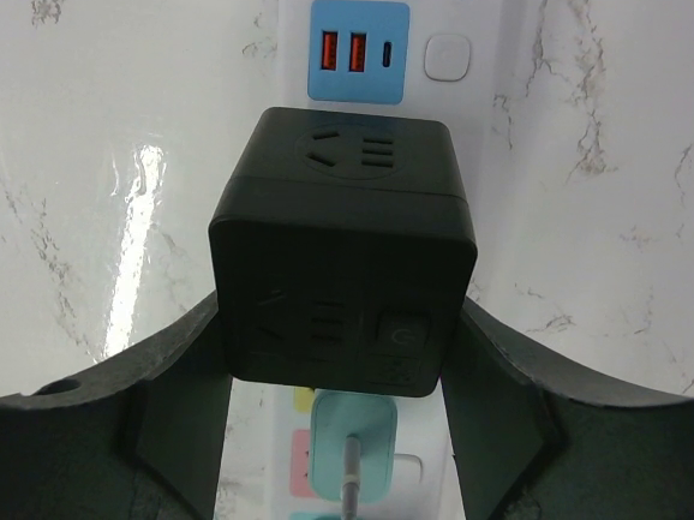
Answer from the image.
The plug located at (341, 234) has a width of 2 inches.
